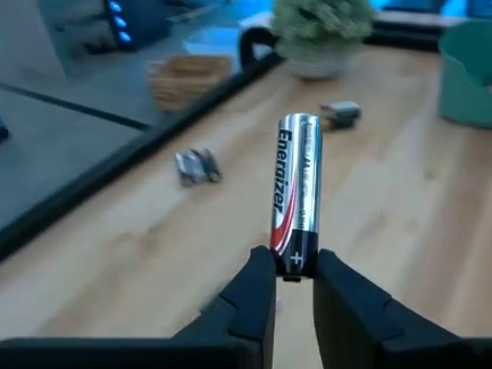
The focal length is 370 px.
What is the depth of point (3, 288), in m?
0.319
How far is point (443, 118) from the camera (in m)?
0.450
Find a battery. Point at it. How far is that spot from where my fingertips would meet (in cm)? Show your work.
Where the fingertips would meet: at (293, 272), depth ≈ 11.0 cm
Battery: at (297, 190), depth ≈ 10.5 cm
Ahead = object depth − fingertip depth = 10.5 − 11.0 = -0.5 cm
Right of the fingertips ≈ 0.1 cm
Down from the fingertips ≈ -2.4 cm
Straight-line distance = √(ahead² + right² + down²) = √((-0.5)² + 0.1² + (-2.4)²) = 2.5 cm
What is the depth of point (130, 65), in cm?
305.7
